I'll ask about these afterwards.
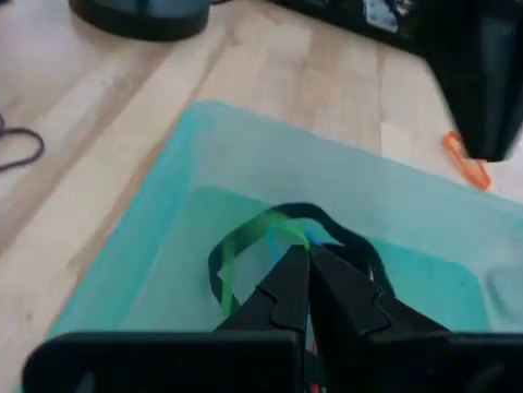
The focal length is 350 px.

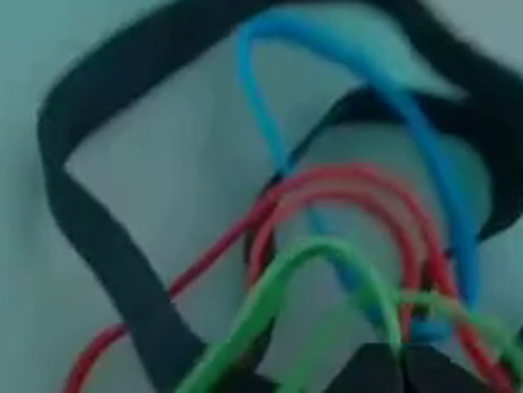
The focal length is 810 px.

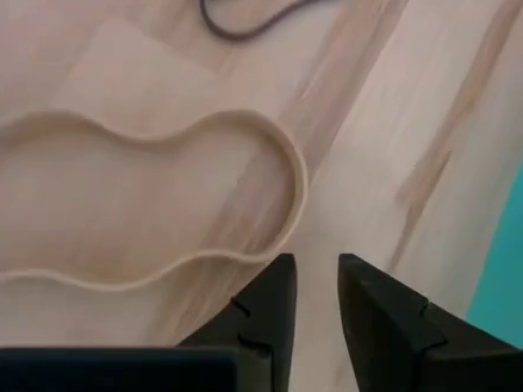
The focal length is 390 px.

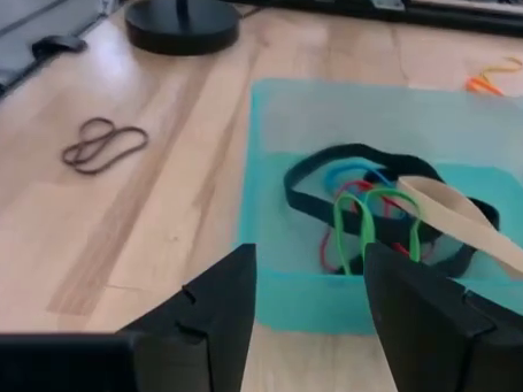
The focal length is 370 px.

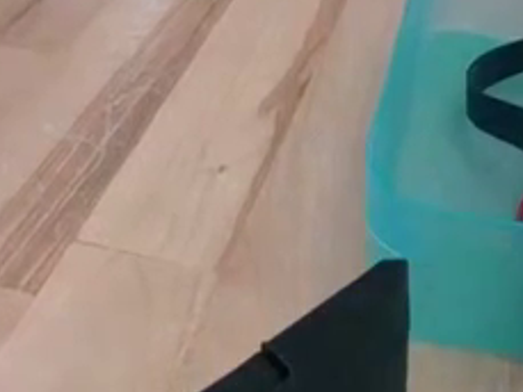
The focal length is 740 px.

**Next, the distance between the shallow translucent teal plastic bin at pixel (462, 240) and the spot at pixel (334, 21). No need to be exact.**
18 cm

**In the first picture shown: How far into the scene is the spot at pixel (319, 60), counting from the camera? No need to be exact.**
44 cm

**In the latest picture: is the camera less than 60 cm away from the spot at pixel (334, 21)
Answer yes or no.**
yes

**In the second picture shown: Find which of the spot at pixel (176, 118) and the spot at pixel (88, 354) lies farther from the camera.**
the spot at pixel (176, 118)

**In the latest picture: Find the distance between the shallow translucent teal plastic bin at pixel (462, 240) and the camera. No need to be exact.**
18 cm

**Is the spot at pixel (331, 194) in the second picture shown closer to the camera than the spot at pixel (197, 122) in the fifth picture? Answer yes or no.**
yes

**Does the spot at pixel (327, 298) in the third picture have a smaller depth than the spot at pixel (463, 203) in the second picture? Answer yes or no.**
yes

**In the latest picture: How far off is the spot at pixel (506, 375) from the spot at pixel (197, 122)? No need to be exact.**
14 cm

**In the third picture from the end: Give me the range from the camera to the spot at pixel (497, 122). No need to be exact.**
16 cm

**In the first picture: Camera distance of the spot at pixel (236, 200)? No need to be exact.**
26 cm

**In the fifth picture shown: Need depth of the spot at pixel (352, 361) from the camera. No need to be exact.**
7 cm

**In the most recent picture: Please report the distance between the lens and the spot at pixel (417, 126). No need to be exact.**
29 cm

